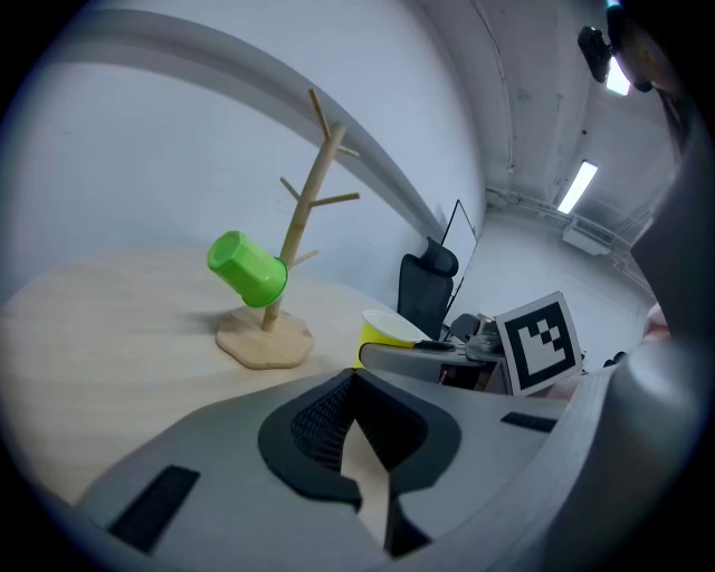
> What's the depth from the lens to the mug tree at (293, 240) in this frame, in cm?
21.9 cm
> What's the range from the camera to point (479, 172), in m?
2.040 m
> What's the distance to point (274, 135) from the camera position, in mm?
544 mm
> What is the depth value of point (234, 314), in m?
0.248 m
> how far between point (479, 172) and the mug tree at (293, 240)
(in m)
3.244 m
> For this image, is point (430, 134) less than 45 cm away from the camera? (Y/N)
N
